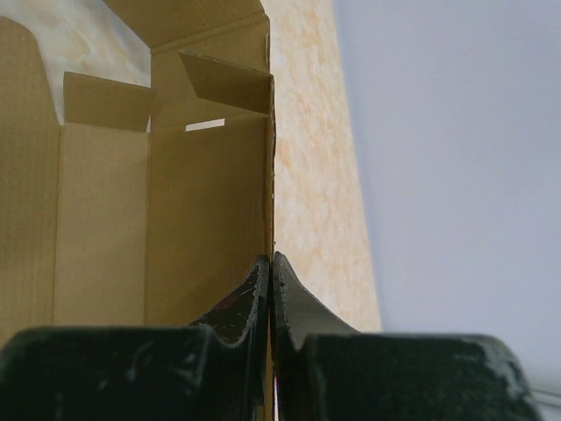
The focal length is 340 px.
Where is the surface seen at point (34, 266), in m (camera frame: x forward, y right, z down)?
(0.174, -0.126, 0.027)

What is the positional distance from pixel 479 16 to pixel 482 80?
8.6 centimetres

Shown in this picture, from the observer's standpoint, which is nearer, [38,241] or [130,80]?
[38,241]

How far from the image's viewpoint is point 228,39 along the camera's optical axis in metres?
0.214

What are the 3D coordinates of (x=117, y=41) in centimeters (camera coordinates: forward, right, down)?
(22.9, -11.0, -11.6)

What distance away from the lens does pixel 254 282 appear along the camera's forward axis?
10.7cm

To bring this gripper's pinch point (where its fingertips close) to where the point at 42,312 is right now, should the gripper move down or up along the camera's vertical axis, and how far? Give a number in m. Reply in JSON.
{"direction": "down", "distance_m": 0.031}

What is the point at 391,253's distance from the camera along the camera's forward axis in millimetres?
704

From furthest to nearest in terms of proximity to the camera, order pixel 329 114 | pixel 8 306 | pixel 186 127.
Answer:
1. pixel 329 114
2. pixel 186 127
3. pixel 8 306

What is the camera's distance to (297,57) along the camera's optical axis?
0.446m

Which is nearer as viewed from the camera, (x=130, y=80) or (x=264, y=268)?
(x=264, y=268)

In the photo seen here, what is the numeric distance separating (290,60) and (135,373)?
45.0cm

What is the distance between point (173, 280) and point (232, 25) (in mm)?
161

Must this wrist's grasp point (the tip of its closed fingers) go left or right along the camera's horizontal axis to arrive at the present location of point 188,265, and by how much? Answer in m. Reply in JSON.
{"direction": "left", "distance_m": 0.052}

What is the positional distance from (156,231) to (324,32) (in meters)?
0.441

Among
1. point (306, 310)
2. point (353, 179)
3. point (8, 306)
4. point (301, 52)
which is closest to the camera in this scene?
point (306, 310)

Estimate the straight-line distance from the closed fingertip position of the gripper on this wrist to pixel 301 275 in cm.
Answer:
31.3

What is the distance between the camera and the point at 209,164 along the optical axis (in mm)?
204

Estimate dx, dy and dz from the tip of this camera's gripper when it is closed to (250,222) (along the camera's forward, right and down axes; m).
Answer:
(0.041, -0.013, -0.015)

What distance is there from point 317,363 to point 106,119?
0.215 m

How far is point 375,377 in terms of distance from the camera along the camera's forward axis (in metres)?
0.031

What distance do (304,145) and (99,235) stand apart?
31.4cm

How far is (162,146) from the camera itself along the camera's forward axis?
0.724 ft

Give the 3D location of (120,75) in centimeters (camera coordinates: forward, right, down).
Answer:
(23.1, -10.9, -9.3)

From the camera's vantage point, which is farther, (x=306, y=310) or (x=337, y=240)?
(x=337, y=240)

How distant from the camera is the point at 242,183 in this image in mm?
194

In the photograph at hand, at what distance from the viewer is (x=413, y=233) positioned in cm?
66.1
